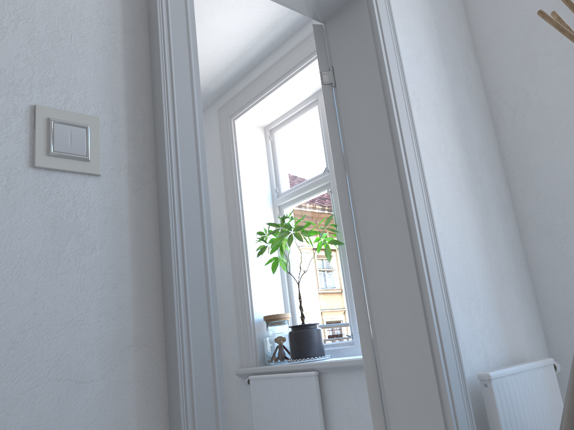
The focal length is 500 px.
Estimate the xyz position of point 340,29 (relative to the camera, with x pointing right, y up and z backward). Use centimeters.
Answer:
(20, 72, -190)

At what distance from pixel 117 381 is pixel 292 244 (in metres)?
2.95

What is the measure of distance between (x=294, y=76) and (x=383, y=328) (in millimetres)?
2262

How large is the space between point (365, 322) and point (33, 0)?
1.30 metres

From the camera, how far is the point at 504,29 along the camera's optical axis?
2.25 meters

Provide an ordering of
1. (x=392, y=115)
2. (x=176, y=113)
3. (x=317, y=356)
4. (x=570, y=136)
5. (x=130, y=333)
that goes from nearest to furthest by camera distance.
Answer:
(x=130, y=333) → (x=176, y=113) → (x=392, y=115) → (x=570, y=136) → (x=317, y=356)

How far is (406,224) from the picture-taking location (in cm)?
159

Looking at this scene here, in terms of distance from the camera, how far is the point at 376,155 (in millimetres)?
1708

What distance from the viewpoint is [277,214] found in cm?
394

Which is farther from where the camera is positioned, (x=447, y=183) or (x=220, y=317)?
(x=220, y=317)

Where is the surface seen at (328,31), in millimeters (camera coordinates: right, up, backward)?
(163, 734, -1946)

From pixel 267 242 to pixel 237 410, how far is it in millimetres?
1250

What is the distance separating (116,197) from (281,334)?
8.38 feet

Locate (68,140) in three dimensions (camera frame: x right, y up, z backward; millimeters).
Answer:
(-425, 153, -965)

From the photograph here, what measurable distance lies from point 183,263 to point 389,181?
0.88 metres

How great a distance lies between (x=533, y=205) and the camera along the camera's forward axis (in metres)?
2.09

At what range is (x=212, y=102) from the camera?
4206 mm

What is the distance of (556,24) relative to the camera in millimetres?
1394

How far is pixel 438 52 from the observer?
211 centimetres

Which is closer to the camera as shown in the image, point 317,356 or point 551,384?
point 551,384

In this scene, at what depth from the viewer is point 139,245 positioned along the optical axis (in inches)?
40.0

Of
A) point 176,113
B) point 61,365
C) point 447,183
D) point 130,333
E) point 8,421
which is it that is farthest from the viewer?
point 447,183

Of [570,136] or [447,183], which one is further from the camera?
[570,136]
